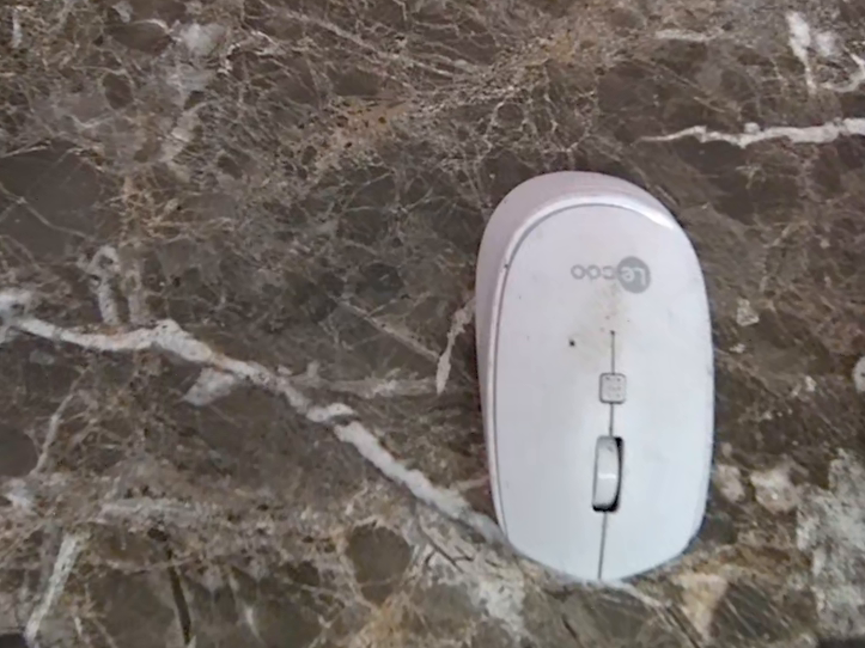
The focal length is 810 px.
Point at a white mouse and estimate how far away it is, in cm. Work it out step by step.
Location: (598, 379)
Edge pixels: (483, 384), (714, 368)
Span in the image = √((714 − 483)² + (384 − 368)²) = 232 px
Real span ≈ 5.8 cm
Depth = focal length × real span / span in the image = 810 × 5.8 / 232 = 20.2 cm
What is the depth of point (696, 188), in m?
0.242
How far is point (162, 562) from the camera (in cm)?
19.6
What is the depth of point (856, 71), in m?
0.260
